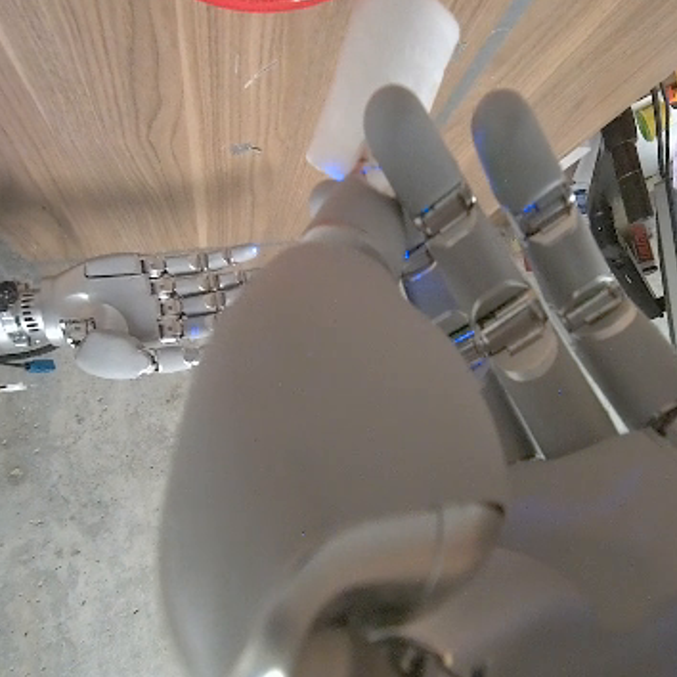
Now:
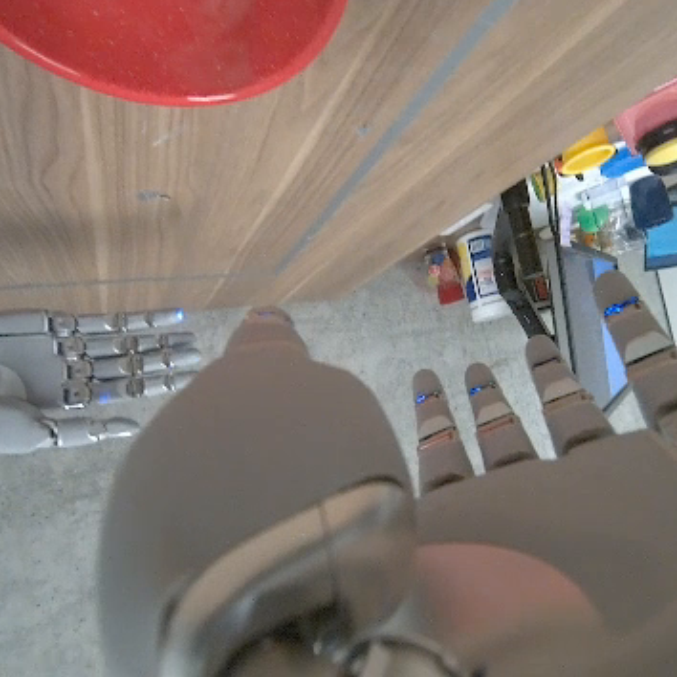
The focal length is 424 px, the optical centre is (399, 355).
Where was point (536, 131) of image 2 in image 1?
[654, 35]
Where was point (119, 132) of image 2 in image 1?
[213, 74]
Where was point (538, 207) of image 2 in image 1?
[646, 147]
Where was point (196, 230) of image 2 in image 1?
[284, 188]
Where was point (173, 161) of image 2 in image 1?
[263, 105]
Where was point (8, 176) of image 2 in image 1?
[120, 133]
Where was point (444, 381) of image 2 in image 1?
hidden
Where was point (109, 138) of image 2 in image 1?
[205, 81]
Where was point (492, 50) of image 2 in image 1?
out of view
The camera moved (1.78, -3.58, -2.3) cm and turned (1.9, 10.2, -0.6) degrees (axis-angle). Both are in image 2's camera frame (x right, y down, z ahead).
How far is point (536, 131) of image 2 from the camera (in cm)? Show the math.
Match in image 1: (654, 35)
Lens distortion: small, but non-square pixels can throw off triangulation
Estimated depth: about 49.3 cm
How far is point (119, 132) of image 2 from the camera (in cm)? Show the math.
Match in image 1: (213, 74)
Lens distortion: small, but non-square pixels can throw off triangulation
Estimated depth: about 33.9 cm
